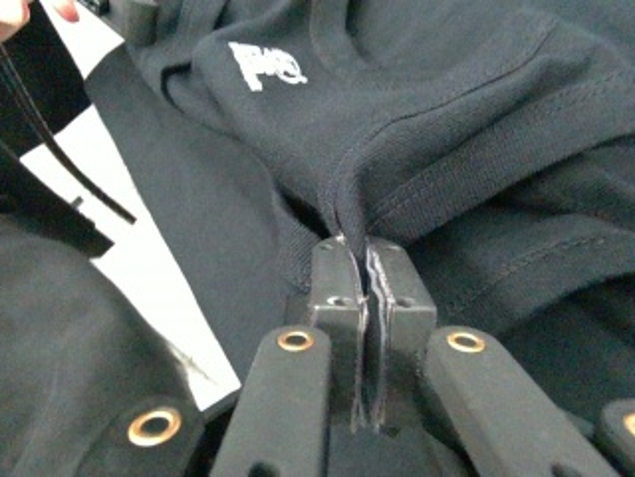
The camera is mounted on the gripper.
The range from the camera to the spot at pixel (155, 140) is 24 cm.
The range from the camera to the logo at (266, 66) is 16 cm.
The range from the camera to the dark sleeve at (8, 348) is 27 cm.
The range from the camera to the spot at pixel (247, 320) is 17 cm.
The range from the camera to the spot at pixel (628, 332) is 10 cm.
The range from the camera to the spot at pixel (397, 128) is 10 cm.
